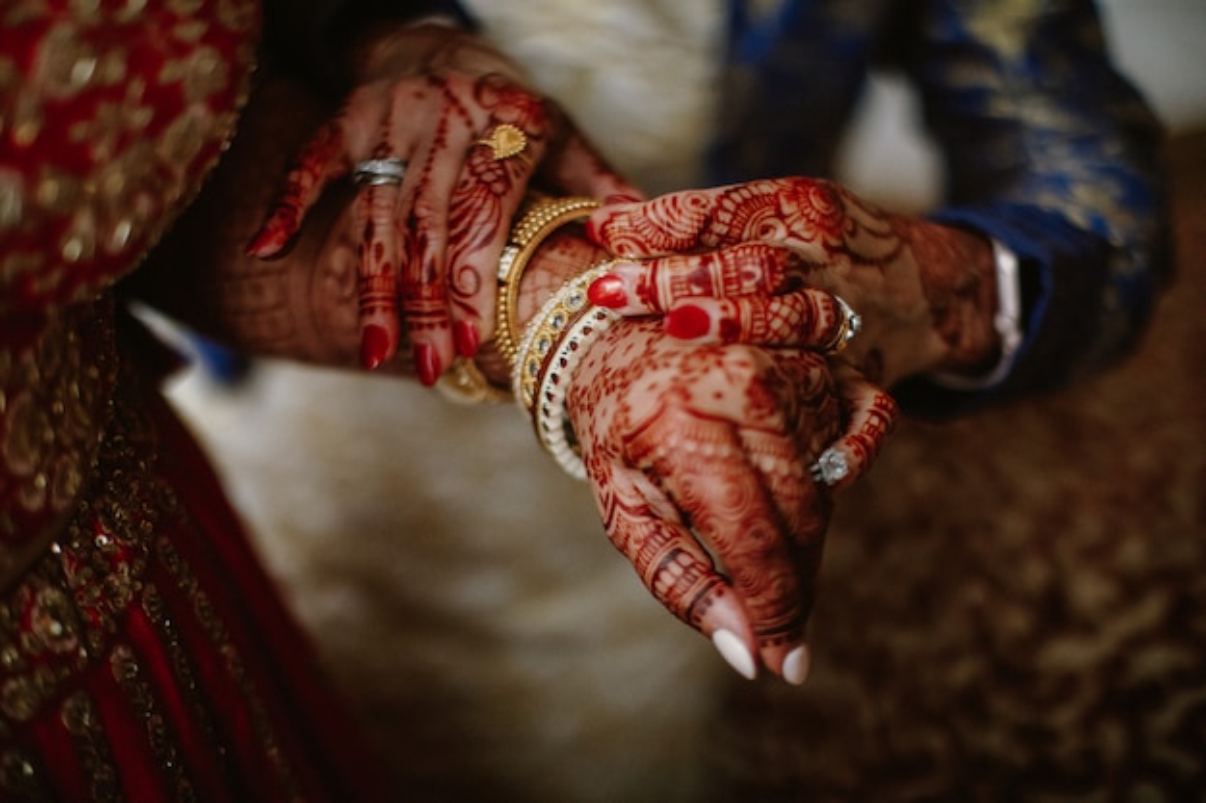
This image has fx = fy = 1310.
The beaded bracelet near (507,293) length in centimetres? Number only.
7.2

Along the viewing direction, how far away is the white bangle near (561,386) in centimetres? Number only.
39.4

How far away from the viewer does the beaded bracelet near (507,293) sit in centimetres? Number only.
41.5

